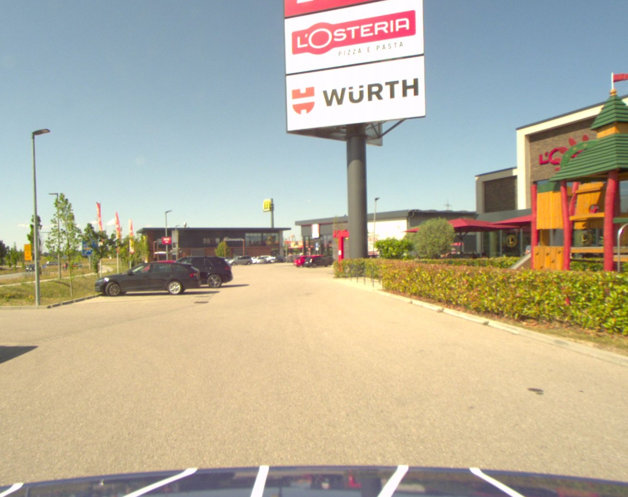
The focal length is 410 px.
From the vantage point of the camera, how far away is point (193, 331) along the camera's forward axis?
9.09 metres

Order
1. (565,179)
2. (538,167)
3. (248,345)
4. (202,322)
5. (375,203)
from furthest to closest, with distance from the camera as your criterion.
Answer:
(375,203), (538,167), (565,179), (202,322), (248,345)

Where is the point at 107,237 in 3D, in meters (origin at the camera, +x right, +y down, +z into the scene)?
(-15.61, -0.81, 28.99)

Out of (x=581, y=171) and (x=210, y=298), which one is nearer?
(x=581, y=171)

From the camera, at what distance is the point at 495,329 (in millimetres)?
8477

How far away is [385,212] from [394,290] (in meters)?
32.0

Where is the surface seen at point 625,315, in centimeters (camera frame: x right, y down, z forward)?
(483, 108, 712)

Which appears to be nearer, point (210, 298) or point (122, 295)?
point (210, 298)

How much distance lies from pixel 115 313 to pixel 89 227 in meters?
18.9

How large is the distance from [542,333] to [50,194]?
3489 cm

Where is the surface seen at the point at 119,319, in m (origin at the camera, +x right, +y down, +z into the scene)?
(-5.58, 2.02, 11.00)

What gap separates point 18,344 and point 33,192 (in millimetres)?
7381

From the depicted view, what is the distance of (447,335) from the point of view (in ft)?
27.5

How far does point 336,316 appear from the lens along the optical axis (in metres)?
11.1

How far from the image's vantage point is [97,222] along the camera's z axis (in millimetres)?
28379

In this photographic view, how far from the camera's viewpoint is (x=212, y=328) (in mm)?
9392

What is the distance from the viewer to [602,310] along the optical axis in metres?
7.32

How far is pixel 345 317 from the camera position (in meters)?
10.9

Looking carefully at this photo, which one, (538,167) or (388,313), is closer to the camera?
(388,313)

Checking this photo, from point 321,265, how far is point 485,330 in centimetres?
4134

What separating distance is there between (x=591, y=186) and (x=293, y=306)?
28.6ft

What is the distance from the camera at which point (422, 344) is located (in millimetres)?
7630

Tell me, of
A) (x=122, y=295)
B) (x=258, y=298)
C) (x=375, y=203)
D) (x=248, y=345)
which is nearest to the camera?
(x=248, y=345)
